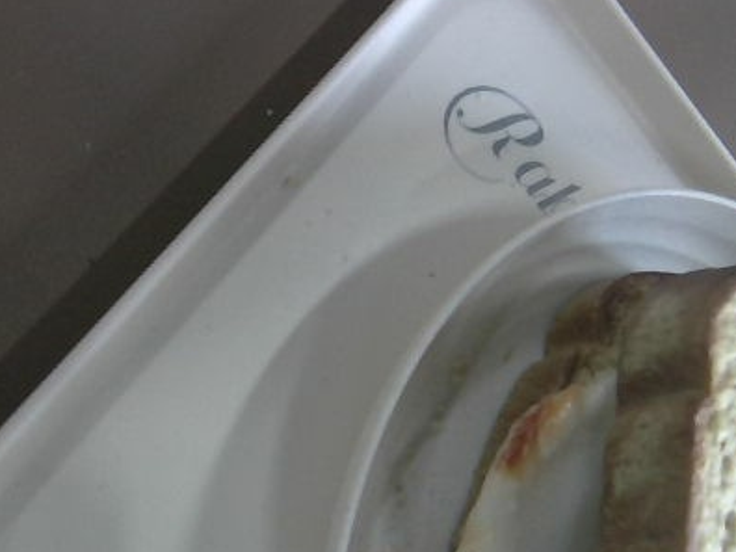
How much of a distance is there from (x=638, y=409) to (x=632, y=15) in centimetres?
13.5

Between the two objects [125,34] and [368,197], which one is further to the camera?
[368,197]

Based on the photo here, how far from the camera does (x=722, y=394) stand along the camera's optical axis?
17.0 cm

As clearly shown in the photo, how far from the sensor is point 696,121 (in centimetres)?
25.1

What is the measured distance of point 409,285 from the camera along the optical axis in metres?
0.208

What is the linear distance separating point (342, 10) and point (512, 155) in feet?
0.190

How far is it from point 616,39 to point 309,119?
101mm

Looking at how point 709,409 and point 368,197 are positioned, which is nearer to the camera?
point 709,409

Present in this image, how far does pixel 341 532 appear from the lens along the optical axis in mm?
194

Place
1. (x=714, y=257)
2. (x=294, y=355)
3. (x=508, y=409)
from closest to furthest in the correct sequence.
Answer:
(x=294, y=355)
(x=508, y=409)
(x=714, y=257)

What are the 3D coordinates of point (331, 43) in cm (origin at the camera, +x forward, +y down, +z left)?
(20.4, -5.6, 0.9)

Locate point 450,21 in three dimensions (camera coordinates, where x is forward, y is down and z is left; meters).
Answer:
(0.219, -0.065, -0.021)

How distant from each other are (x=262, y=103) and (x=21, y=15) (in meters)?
0.054

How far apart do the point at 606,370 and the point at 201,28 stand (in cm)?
11.5

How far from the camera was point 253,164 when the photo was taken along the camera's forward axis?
0.583 feet

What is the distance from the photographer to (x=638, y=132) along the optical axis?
250 millimetres

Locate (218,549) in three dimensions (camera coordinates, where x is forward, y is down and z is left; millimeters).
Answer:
(179, 56, 31)

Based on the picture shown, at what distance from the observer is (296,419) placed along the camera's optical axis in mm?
190

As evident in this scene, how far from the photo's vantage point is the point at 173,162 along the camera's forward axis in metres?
0.182

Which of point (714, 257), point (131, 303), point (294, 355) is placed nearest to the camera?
point (131, 303)

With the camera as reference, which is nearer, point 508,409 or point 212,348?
point 212,348

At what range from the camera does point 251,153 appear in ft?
0.628

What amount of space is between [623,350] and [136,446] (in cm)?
10.3
